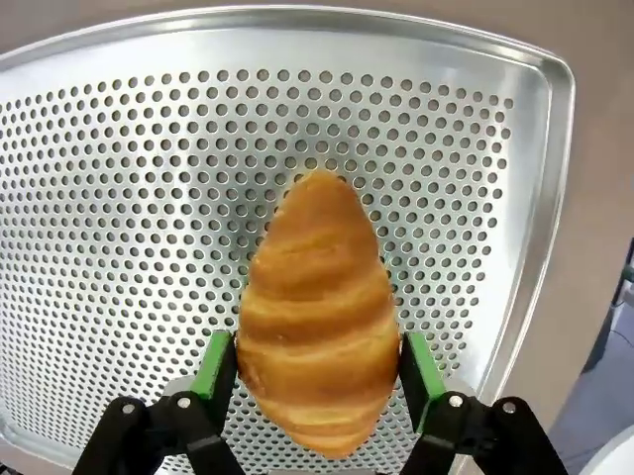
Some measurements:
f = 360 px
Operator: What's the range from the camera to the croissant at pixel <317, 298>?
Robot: 12.2 cm
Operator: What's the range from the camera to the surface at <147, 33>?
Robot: 11.9 cm
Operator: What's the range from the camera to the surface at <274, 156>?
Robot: 14.3 cm
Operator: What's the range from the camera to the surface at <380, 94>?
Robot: 13.5 cm
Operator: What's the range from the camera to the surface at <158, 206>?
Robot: 14.8 cm
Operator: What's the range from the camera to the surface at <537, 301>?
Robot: 17.2 cm
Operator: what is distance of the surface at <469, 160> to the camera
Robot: 14.7 cm
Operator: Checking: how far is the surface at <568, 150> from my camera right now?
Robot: 13.4 cm
